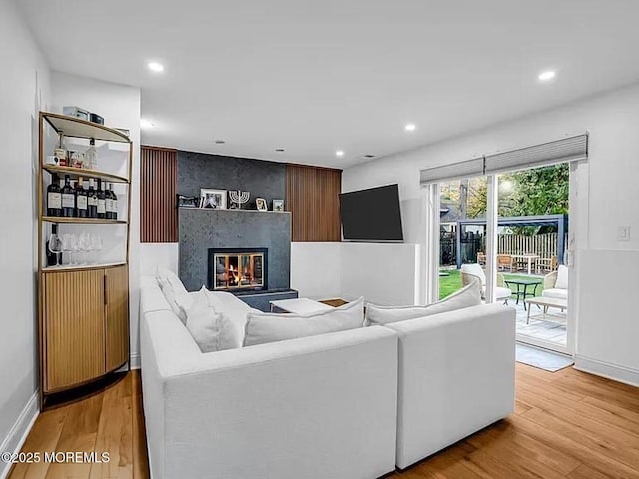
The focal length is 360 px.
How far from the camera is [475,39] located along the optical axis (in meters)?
2.30

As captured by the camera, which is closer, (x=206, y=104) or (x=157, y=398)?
(x=157, y=398)

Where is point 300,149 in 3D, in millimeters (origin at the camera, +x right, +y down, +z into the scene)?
(-282, -1333, 5296)

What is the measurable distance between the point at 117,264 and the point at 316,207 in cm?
415

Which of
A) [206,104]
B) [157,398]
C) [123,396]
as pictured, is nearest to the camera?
[157,398]

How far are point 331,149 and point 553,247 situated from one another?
3.07m

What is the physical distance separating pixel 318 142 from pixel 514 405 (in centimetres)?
370

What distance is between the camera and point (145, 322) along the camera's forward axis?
6.03 feet

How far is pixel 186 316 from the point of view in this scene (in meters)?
1.91

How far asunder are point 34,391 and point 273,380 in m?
1.95

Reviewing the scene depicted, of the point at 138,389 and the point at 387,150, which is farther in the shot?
the point at 387,150

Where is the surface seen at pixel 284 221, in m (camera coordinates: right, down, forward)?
(-0.59, -0.30, 6.01)

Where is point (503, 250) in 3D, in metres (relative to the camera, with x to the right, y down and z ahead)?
(2.17, 0.13, 4.22)

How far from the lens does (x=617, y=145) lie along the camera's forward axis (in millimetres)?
3056

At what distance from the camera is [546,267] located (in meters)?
3.85

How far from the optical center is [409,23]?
2.13m

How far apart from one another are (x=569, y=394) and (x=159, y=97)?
4233mm

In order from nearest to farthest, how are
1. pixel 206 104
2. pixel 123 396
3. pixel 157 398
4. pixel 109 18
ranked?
pixel 157 398 < pixel 109 18 < pixel 123 396 < pixel 206 104

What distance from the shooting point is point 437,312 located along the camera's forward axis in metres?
2.13

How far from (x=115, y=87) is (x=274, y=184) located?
3.29m

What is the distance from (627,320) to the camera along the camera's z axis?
2.98 m

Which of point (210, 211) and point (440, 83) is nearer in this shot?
point (440, 83)

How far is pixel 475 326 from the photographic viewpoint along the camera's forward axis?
2052mm
